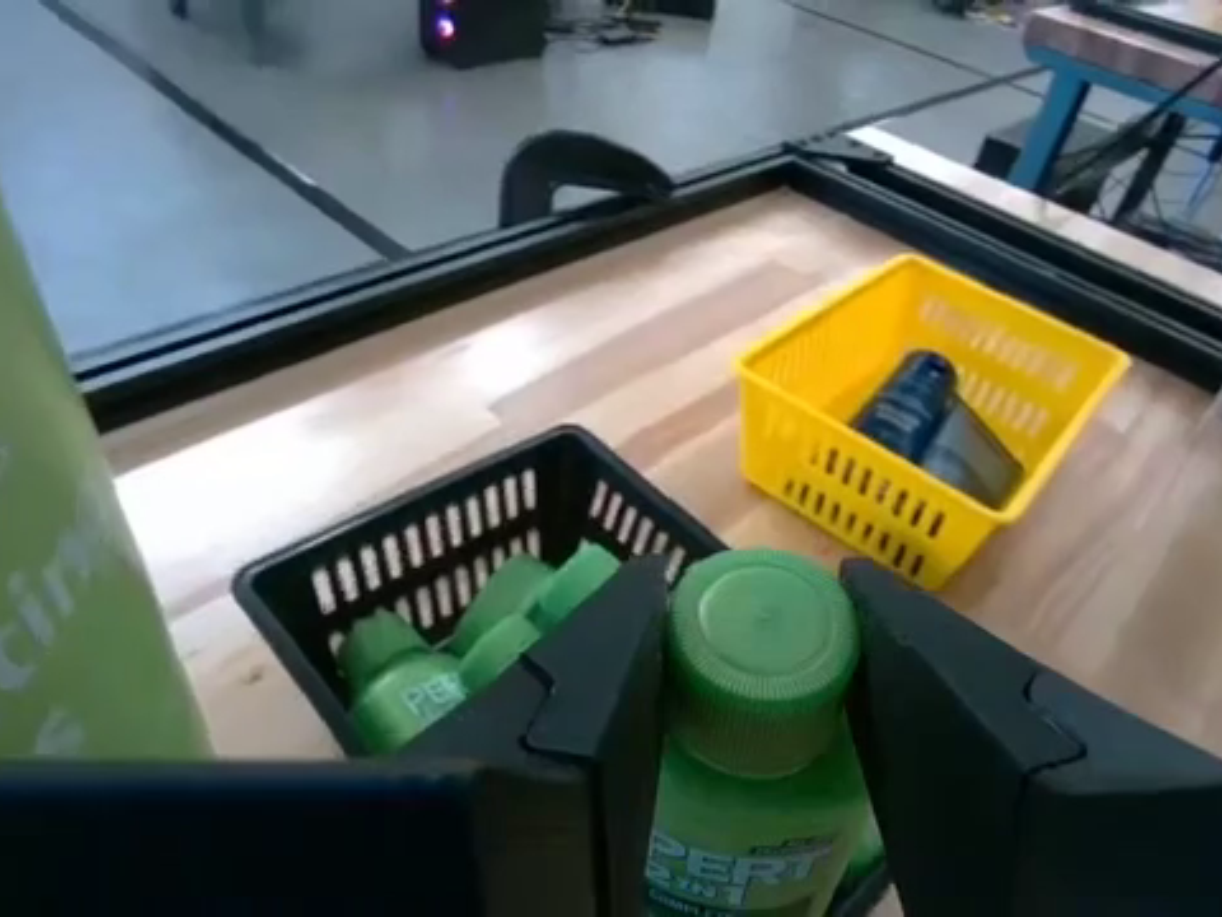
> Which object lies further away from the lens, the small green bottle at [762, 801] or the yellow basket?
The yellow basket
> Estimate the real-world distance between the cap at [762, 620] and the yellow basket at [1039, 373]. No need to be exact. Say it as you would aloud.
Thirteen inches
